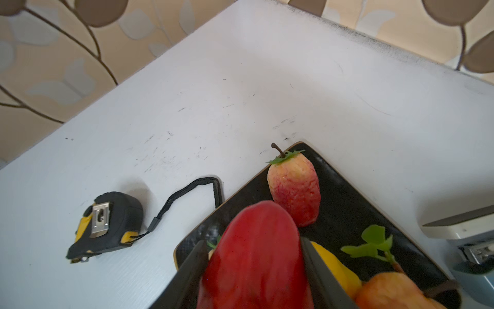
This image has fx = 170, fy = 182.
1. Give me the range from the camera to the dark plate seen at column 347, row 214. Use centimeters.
19.3 centimeters
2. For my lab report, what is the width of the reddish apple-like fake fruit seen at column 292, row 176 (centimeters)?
5.0 centimeters
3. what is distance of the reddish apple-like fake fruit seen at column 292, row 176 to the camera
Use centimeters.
17.3 centimeters
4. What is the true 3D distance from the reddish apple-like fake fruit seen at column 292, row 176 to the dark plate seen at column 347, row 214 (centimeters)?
8.1 centimeters
